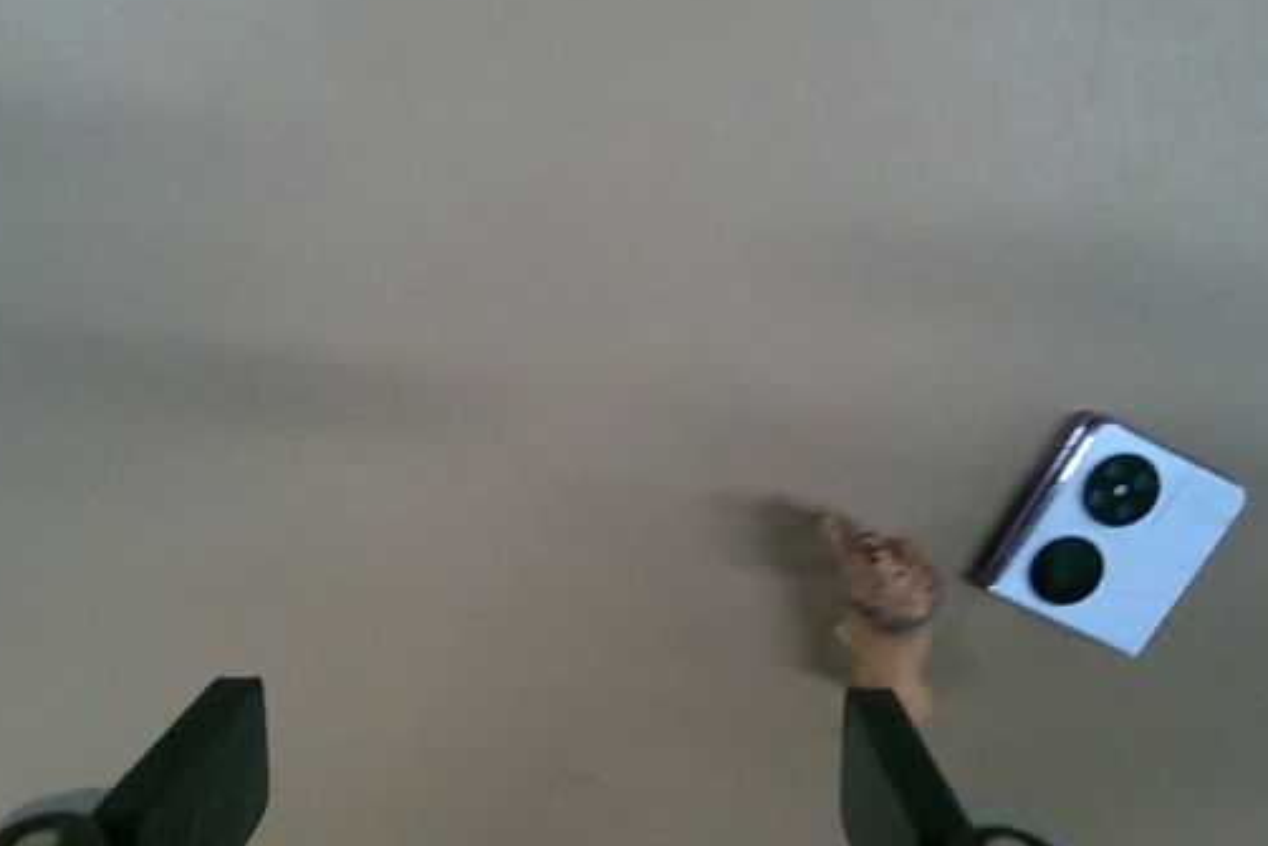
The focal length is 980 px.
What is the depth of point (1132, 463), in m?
0.393
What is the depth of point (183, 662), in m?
0.424
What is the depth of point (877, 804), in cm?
12.8
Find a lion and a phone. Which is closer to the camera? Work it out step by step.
Lion: at (890, 592), depth ≈ 34.8 cm
Phone: at (1112, 534), depth ≈ 40.3 cm
Compare the depths: 34.8 < 40.3
Closer to the camera: lion
